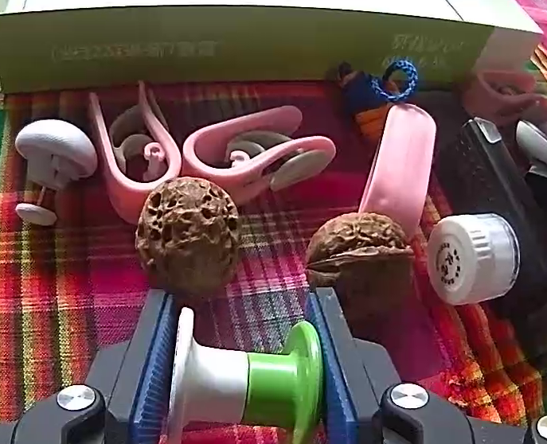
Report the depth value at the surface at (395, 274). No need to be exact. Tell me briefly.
About 5 inches.
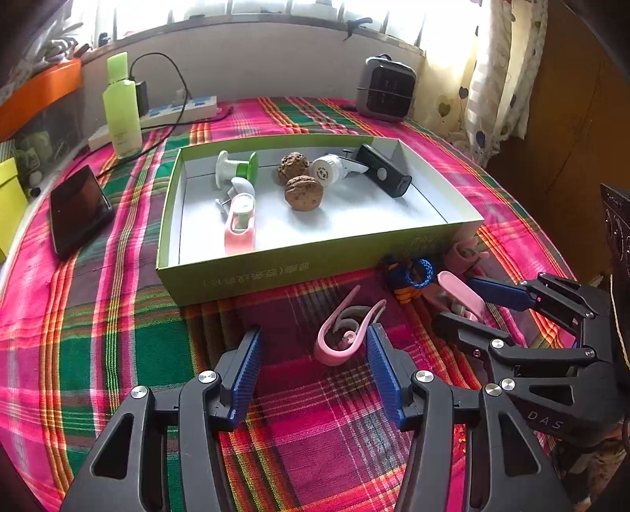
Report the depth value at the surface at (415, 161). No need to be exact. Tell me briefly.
About 9 inches.
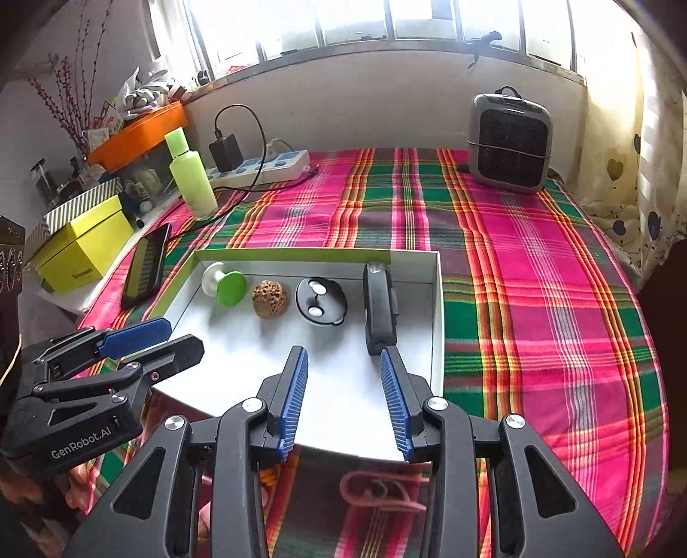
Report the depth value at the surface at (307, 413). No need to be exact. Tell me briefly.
About 6 inches.
